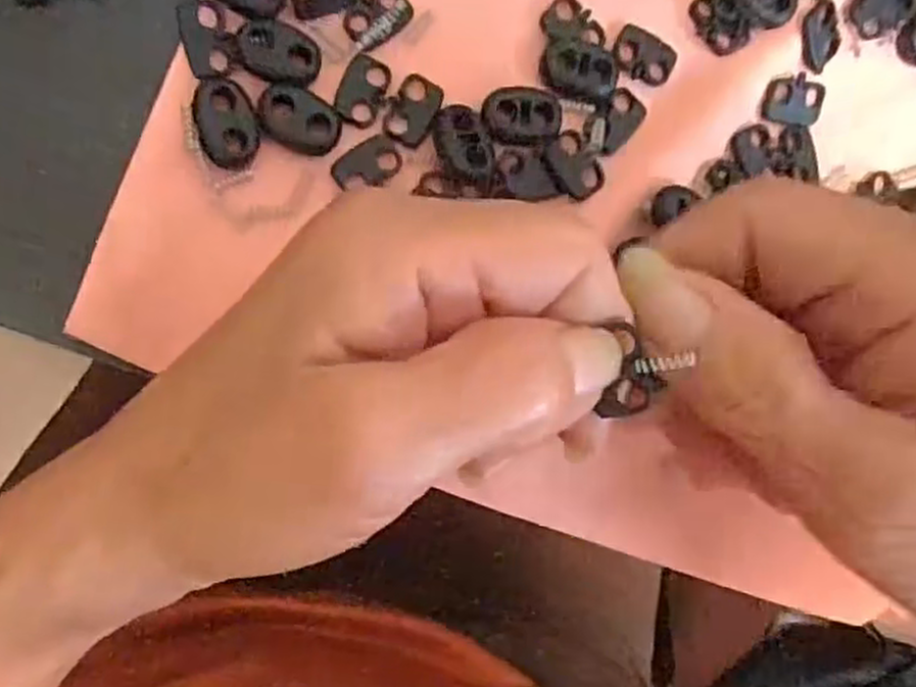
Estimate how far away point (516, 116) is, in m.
0.208
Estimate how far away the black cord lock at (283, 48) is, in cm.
20.0
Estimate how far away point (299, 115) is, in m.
0.199
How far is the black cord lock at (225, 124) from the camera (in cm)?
19.6
